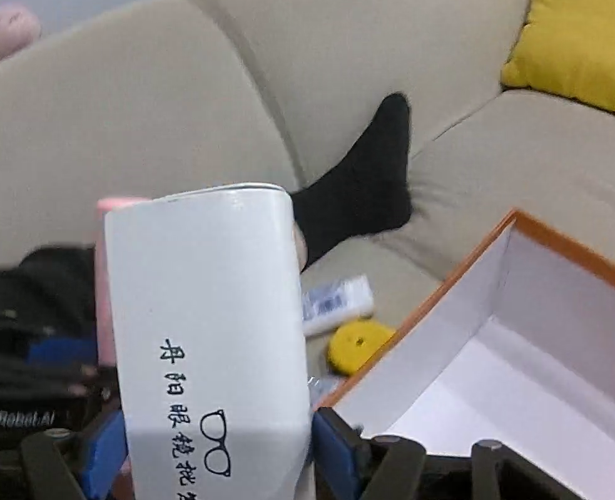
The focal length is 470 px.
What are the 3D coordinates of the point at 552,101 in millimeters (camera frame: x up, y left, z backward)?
(231, -370, -609)

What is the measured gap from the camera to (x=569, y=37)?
597 millimetres

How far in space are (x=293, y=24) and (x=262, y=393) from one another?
17.37 inches

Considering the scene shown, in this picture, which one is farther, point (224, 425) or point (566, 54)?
point (566, 54)

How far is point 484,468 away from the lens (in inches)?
3.13

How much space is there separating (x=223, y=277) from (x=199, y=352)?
0.76 inches

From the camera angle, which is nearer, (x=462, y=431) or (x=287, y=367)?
(x=287, y=367)

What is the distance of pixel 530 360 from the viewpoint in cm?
34.1

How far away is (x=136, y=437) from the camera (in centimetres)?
10.8

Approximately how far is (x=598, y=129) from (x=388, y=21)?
388 millimetres

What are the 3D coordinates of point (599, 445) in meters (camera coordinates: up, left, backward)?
(-0.131, -0.223, -0.275)

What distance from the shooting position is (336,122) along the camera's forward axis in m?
0.476

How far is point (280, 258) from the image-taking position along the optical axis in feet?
0.375

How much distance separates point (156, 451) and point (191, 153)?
347 millimetres

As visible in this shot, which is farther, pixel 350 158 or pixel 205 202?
pixel 350 158

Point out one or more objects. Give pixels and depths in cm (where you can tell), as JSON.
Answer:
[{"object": "orange box", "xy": [608, 281], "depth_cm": 27.1}, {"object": "white glasses case", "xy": [211, 319]}]

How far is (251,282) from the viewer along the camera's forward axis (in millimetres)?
111

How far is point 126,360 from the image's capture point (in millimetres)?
110
